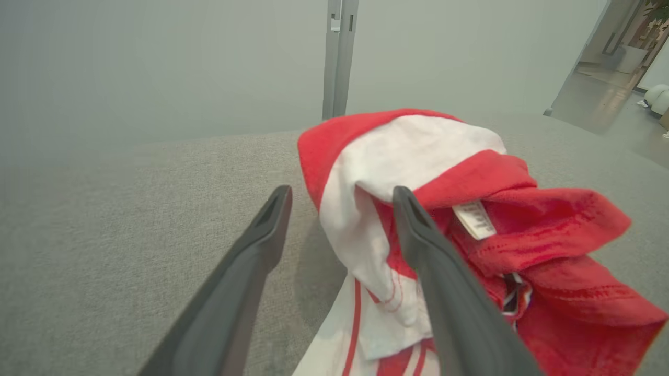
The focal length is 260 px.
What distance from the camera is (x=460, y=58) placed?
0.78 metres

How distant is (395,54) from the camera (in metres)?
0.70

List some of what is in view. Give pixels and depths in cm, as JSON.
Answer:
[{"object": "garment", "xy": [497, 235], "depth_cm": 11.6}]

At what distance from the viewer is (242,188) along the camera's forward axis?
0.26 metres

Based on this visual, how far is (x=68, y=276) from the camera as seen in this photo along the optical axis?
0.554 feet

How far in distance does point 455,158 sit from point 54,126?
76.1cm

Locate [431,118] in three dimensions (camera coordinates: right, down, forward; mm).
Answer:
(50, -31, 131)

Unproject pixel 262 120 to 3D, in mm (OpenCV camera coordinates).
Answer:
(-189, -151, 666)

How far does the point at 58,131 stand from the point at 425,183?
2.478ft

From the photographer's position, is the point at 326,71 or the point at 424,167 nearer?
the point at 424,167

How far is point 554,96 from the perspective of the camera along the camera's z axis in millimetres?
1037

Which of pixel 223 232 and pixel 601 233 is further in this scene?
pixel 223 232

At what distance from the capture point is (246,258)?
7.2cm

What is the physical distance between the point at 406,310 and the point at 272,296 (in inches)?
3.80

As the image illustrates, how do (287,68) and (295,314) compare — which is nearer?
(295,314)

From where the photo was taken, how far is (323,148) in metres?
0.11

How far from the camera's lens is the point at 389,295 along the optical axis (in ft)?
0.37

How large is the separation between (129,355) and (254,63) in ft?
1.91
